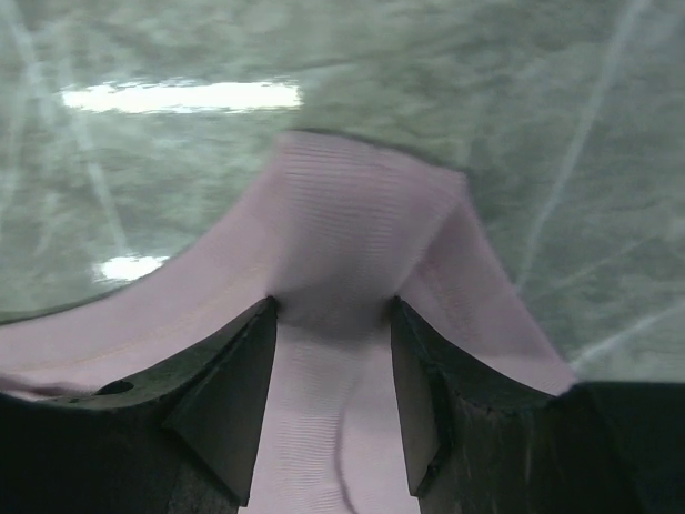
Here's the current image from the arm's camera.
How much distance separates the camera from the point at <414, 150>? 13.4 centimeters.
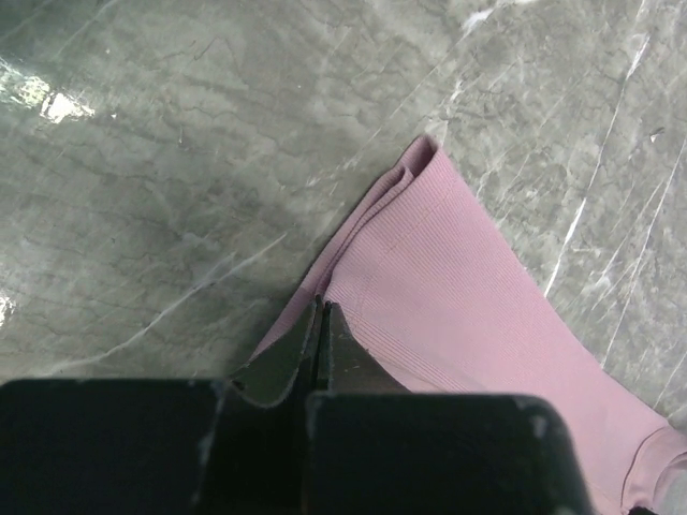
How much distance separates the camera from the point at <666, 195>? 32.1 centimeters.
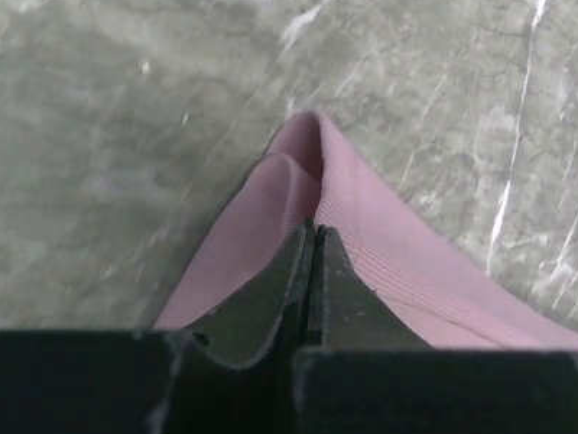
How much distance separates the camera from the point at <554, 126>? 28.9 centimeters.
